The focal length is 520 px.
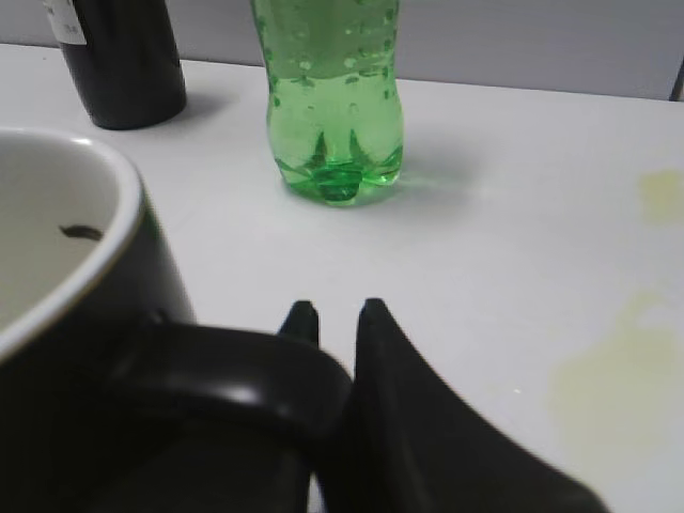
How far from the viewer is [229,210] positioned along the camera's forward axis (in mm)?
231

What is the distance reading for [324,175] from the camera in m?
0.219

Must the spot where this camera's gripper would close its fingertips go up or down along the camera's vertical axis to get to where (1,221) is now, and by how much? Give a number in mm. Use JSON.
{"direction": "up", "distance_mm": 29}

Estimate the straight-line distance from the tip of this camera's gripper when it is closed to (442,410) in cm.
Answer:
4.6

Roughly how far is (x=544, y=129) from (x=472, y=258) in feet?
0.368

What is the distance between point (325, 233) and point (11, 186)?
12.2 cm

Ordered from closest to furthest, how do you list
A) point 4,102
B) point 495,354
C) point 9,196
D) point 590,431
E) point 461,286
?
point 9,196, point 590,431, point 495,354, point 461,286, point 4,102

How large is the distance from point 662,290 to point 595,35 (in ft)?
0.552

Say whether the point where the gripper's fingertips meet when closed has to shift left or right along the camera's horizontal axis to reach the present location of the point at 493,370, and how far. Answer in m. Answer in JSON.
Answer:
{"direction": "right", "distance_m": 0.045}

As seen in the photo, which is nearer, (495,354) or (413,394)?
(413,394)

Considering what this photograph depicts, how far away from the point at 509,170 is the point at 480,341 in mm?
105

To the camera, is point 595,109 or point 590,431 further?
point 595,109

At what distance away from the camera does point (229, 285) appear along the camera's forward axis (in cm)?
19.2

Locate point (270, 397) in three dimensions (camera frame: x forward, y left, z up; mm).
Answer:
(66, 9, -20)

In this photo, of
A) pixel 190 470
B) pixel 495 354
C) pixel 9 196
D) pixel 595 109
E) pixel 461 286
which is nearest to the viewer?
pixel 190 470

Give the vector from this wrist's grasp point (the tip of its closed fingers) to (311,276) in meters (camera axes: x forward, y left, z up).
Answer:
(0.071, 0.011, 0.011)

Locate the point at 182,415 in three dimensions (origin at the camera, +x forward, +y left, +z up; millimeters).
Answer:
(67, 21, -23)

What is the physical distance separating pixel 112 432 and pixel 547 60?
0.299 metres

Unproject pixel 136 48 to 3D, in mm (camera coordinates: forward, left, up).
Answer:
(282, 111, 101)

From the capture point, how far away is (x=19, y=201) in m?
0.108

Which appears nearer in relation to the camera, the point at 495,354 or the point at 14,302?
the point at 14,302

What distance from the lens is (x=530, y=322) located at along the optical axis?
0.168m

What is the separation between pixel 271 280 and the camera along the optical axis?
0.192 m

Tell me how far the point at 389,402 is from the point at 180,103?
0.917 feet

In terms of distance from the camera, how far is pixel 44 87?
37.2 cm

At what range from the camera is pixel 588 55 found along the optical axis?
0.290 metres

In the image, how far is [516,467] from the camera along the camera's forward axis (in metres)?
0.063
